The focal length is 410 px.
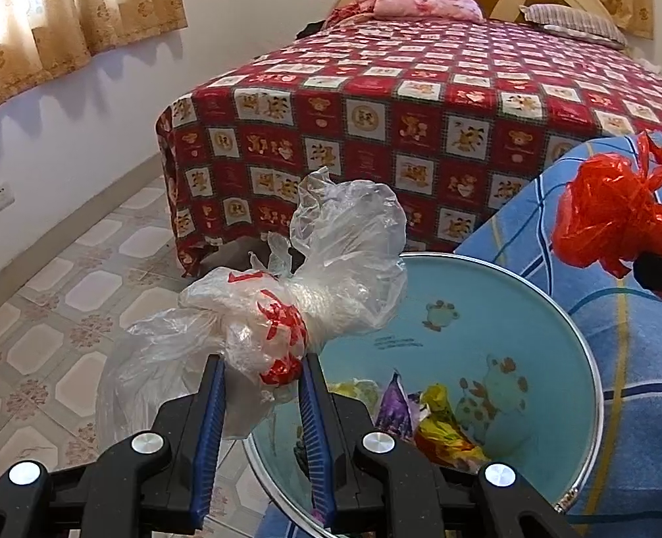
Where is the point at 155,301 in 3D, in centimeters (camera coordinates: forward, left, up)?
(117.0, 53.8, -10.1)

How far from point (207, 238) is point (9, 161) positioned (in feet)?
2.910

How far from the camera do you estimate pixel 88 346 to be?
102.5 centimetres

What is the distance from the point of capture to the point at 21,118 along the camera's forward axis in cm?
111.2

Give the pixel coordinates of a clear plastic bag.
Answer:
(294,295)

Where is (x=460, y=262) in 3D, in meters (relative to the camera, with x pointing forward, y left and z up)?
(0.300, -0.099, 0.005)

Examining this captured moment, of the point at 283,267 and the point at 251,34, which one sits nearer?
the point at 283,267

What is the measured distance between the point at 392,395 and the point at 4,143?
153.8 cm

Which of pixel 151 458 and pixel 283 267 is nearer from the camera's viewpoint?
pixel 151 458

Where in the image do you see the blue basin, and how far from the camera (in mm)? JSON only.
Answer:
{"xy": [584, 355], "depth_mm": 216}

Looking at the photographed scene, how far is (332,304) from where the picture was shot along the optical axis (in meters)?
0.134

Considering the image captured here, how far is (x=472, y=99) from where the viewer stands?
2.169 feet

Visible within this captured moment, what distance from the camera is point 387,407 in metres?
0.327

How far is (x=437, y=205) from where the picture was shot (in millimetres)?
812

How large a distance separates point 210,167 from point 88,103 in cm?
95.5

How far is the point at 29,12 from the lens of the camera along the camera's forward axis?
37.17 inches

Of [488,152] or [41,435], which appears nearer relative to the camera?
[488,152]

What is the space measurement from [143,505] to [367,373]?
314 millimetres

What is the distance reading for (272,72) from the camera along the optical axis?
88.5 centimetres
